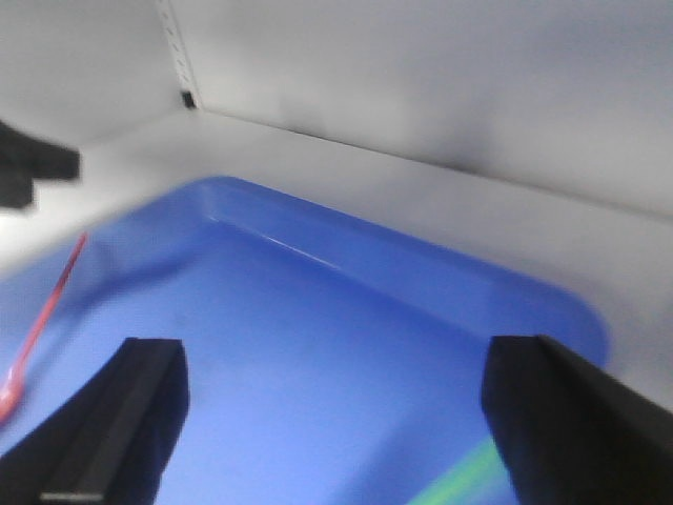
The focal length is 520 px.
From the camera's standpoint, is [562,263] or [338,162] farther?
[338,162]

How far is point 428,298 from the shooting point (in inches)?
11.31

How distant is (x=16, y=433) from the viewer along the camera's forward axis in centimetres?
26.1

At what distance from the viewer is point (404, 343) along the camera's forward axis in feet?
0.894

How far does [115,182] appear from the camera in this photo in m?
0.522

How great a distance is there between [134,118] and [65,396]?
0.461 meters

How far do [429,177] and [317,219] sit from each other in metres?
0.136

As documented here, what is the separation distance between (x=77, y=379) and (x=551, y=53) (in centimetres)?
35.0

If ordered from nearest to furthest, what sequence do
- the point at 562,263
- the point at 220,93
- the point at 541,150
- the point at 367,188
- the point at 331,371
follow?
the point at 331,371 < the point at 562,263 < the point at 541,150 < the point at 367,188 < the point at 220,93

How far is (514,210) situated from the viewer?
0.373m

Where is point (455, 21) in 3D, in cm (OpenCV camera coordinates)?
(8.8, -15.6, 37.9)

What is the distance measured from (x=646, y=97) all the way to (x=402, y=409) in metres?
0.238

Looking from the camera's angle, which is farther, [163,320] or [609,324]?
[163,320]

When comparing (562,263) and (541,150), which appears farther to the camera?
(541,150)

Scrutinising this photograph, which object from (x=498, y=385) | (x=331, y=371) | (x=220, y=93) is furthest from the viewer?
(x=220, y=93)

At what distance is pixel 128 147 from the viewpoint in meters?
0.600

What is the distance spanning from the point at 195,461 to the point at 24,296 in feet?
0.592

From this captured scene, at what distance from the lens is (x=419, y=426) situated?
0.755 ft

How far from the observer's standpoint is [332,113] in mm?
527

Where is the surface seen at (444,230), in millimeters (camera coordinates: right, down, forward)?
(76, -3, 364)

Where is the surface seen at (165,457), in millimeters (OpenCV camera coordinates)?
(-30, 40, 94)

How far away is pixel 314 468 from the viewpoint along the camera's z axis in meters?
0.220

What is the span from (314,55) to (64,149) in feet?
0.889
